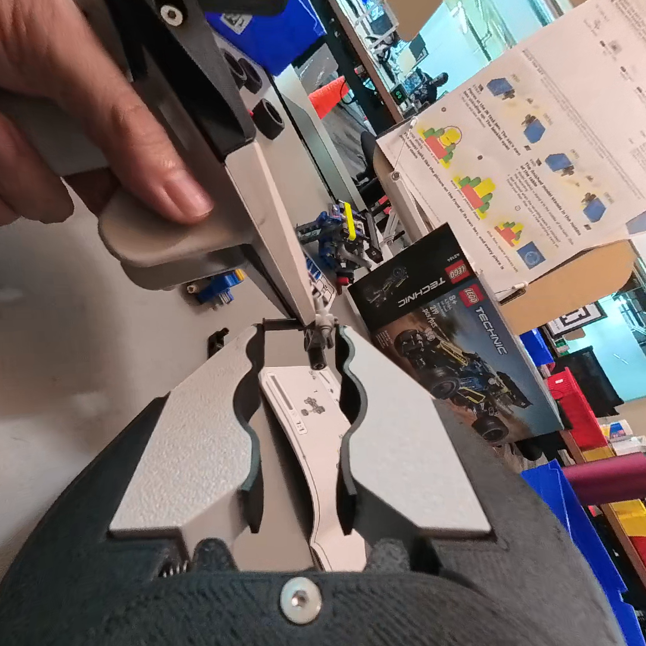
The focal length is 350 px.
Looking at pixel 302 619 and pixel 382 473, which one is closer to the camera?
pixel 302 619

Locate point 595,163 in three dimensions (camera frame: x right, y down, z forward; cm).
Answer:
(35.5, -20.4, 50.7)

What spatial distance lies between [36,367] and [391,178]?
47.4 centimetres

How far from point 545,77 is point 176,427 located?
0.660 m

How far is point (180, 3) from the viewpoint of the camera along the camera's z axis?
10.4 centimetres

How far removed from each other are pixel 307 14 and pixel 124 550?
715 mm

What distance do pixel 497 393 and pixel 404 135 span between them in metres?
0.374

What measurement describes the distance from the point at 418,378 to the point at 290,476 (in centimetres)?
24.8

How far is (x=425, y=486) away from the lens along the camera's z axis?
0.224 ft

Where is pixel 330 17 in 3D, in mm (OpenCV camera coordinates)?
(27, -1535, 1957)

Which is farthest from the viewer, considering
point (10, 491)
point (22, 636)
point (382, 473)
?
point (10, 491)

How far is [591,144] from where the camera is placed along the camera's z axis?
0.512 metres

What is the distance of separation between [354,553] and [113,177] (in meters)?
0.269

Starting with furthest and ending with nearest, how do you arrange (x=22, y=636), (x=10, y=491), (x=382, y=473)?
(x=10, y=491) → (x=382, y=473) → (x=22, y=636)

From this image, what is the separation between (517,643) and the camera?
4.3 centimetres

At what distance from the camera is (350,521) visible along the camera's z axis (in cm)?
7.5

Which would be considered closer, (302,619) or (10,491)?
(302,619)

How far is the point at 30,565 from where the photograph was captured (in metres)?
0.050

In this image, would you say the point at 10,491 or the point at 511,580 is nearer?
the point at 511,580

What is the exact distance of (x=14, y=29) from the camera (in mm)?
92

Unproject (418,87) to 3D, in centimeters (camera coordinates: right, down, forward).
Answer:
(127.8, -317.6, 525.5)

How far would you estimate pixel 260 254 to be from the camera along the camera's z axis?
13.1 centimetres

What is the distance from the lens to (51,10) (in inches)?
3.70
